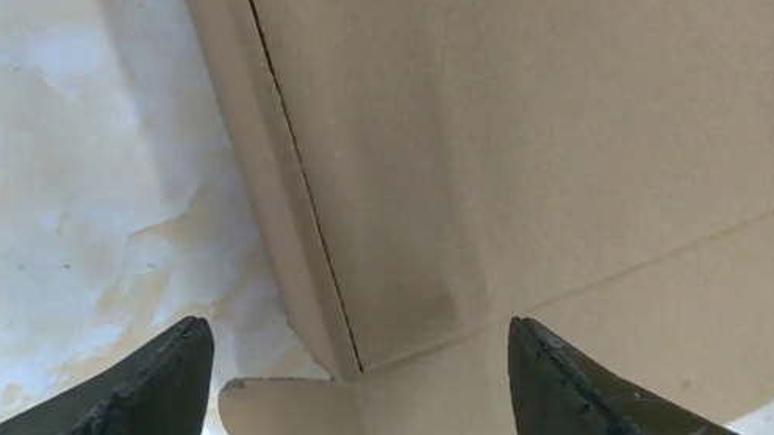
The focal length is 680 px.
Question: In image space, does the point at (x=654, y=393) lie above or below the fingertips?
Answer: Below

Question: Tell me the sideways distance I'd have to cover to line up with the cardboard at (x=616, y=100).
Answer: Right: 63 millimetres

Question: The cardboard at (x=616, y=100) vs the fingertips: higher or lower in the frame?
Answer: Higher

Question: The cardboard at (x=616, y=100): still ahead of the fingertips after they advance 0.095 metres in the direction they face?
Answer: Nope

